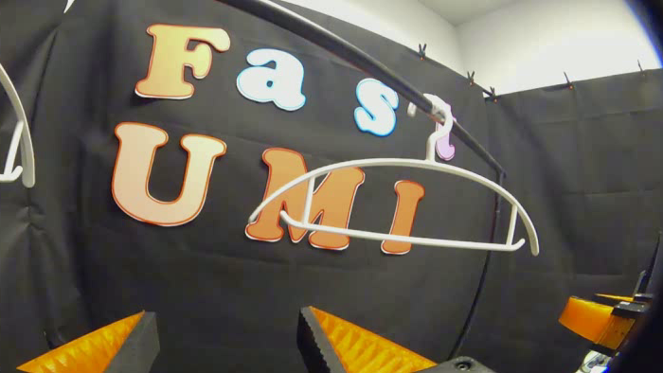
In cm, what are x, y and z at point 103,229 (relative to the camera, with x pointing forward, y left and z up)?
(69.7, 65.4, -15.7)

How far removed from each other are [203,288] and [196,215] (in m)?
0.255

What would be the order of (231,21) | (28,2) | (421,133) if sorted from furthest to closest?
(421,133)
(231,21)
(28,2)

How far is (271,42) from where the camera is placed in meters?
0.920

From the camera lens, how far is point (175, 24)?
2.563 feet

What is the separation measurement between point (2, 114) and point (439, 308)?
1.655 metres

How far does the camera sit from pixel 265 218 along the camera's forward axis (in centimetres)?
87.6

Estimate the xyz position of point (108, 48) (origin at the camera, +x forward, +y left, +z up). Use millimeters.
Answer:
(691, 684, 528)

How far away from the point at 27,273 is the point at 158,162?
0.576 meters

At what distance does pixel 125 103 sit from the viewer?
72.9 centimetres

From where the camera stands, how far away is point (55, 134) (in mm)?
616

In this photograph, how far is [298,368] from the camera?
87.4 cm

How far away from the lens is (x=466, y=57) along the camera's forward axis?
6.986ft

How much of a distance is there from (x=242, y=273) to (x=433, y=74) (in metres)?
1.087

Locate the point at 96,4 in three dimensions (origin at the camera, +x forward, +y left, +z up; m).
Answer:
(0.644, 0.760, 0.766)

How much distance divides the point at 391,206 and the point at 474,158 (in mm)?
472

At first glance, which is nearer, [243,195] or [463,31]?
[243,195]

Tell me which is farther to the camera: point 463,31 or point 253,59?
point 463,31

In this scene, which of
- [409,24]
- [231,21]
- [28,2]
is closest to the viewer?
[28,2]

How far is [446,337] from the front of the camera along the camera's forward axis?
109.3cm

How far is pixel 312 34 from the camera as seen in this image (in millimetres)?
210

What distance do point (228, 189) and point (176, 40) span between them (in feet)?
1.940

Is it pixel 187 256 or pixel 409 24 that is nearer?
pixel 187 256
